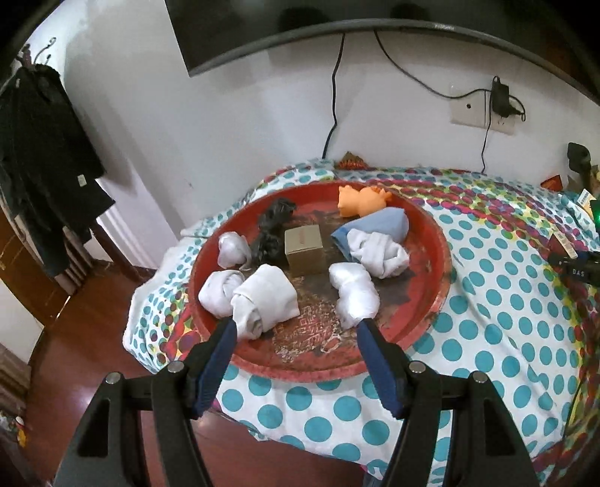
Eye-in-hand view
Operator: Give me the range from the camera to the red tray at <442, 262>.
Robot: 21.5 cm
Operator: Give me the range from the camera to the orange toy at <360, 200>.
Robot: 31.8 cm
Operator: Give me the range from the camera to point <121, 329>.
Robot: 108.9 cm
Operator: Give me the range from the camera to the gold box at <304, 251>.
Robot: 26.4 cm
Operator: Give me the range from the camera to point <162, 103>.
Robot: 46.8 cm
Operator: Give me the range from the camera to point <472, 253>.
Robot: 25.1 cm
